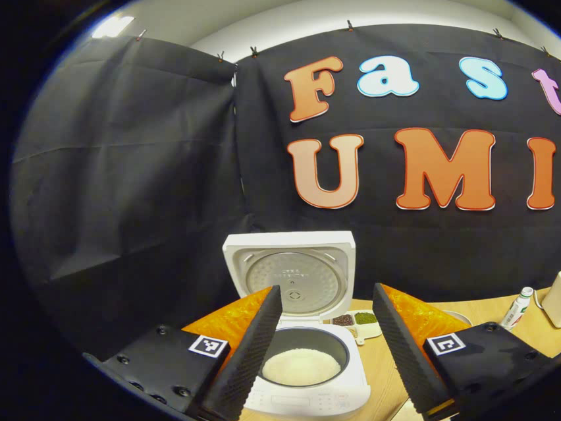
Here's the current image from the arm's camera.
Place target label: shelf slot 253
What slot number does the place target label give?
Slot 253
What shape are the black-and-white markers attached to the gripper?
Square
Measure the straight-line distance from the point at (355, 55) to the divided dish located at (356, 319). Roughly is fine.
1149 mm
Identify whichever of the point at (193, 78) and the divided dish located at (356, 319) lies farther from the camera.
The point at (193, 78)
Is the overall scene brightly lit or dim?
Bright
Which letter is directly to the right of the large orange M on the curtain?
The letter I
